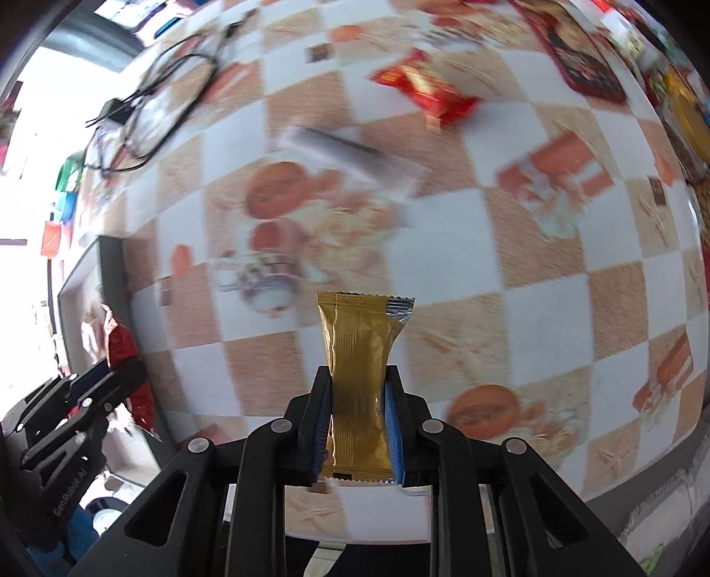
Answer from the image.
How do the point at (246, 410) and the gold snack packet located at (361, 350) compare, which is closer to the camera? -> gold snack packet located at (361, 350)
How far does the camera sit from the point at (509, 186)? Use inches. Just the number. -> 5.5
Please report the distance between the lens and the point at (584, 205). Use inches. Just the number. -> 5.1
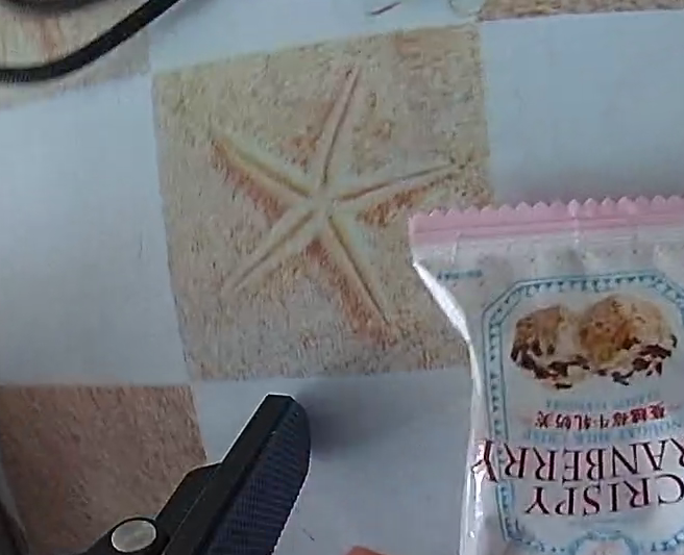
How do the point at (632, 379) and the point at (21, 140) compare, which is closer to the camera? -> point at (632, 379)
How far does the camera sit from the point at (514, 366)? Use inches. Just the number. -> 3.8
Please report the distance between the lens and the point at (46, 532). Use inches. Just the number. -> 5.9
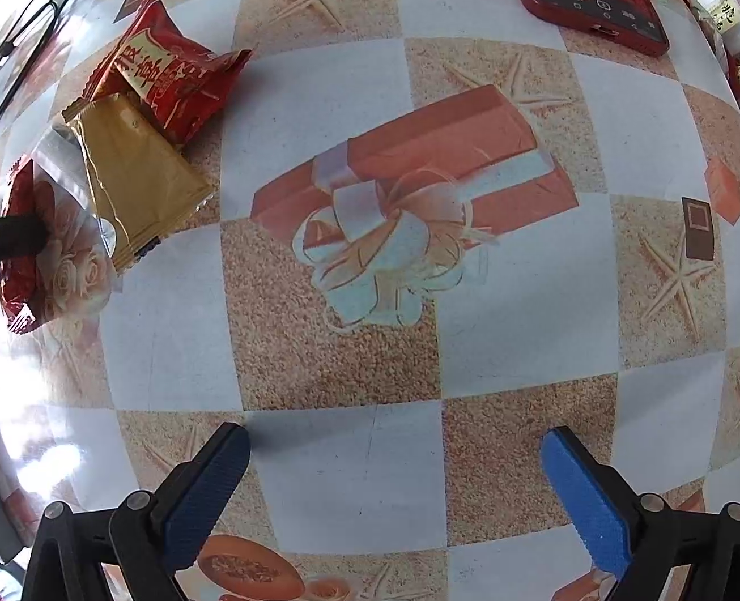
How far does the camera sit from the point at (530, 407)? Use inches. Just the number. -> 4.5
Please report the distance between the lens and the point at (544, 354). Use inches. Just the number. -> 4.5
